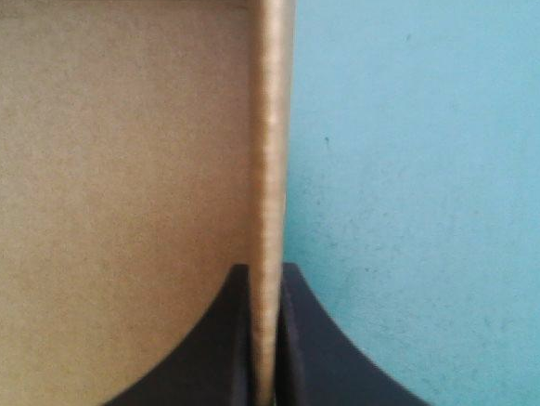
1. between the spot at (371,62) and the spot at (68,139) which is further from camera
The spot at (371,62)
2. How much distance separates the camera from the spot at (140,76)?
16.8 cm
3. does the spot at (72,338) sit further than 40 cm away from the lens
No
4. Compute the depth of the spot at (112,149) in camera coordinates.
17.3 cm
5. How far is the spot at (68,139) away from the spot at (140,76)?
3.7 cm
6. What is the distance between the camera and the spot at (404,217)?
30.5 cm
7. Say whether the spot at (289,386) is located less than 19 cm from the camera that shot this.
Yes
